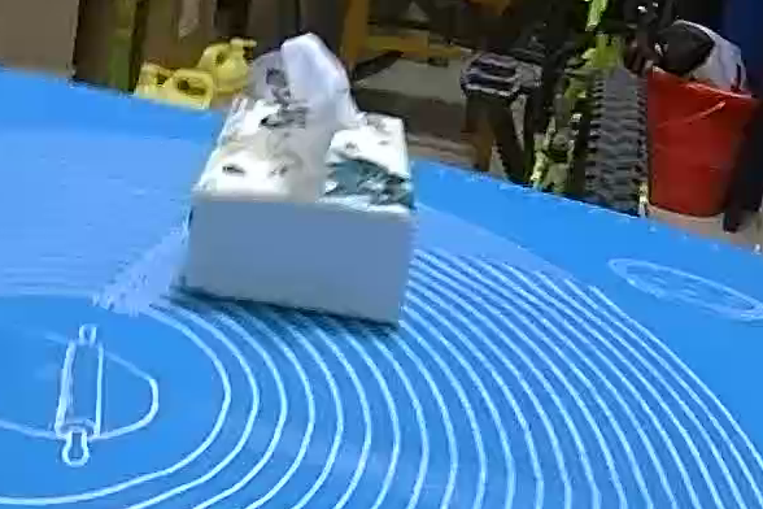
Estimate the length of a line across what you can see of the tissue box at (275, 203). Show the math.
Physical size ≈ 8.4 cm
Edges: (194, 192), (413, 223)
Apparent size = sqrt((413 - 194)^2 + (223 - 192)^2) = 221 px
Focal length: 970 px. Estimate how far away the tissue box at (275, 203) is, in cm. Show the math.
Depth = focal length * physical size / apparent size = 970 * 8.4 / 221 = 36.9 cm
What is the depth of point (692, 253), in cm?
53.3
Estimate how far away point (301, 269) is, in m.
0.373
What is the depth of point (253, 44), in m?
1.832
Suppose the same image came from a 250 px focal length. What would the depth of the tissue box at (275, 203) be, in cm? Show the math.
Depth = focal length * physical size / apparent size = 250 * 8.4 / 221 = 9.5 cm
